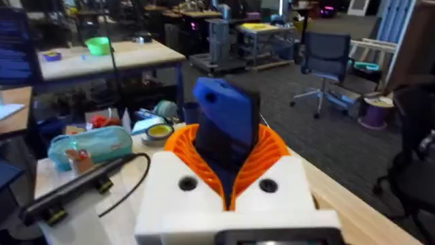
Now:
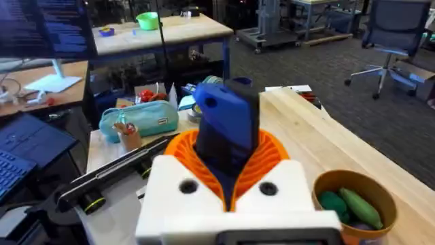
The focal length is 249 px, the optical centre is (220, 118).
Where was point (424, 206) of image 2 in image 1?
[345, 205]
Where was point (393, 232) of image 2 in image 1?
hidden
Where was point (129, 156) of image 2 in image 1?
[87, 175]
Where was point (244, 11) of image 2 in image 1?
[196, 38]
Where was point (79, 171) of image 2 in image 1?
[18, 207]
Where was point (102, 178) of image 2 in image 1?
[63, 194]
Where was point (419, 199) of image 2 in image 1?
[342, 200]
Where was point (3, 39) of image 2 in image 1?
out of view
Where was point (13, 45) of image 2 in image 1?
out of view
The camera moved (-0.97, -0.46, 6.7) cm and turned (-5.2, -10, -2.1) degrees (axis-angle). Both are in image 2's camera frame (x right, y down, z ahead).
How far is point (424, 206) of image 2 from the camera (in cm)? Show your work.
Match in image 1: (345, 205)
Lens distortion: small
Corrected for the turn = (345, 205) rotated by (5.2, 10, 2.1) degrees = (397, 194)
Disparity in x = 397 - 424 = -27 px
Pixels from centre = 397 - 220 = 177 px
Depth = (focal length * move right - pixels from centre * move ahead) / disparity = (249 * (-0.97) - 177 * 6.7) / (-27) = (-241.53 - 1185.9) / (-27) = -1427.43 / (-27) = 52.9 cm
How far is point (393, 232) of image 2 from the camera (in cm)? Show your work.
Match in image 1: hidden, so can't triangulate
Depth ~ 49.0 cm
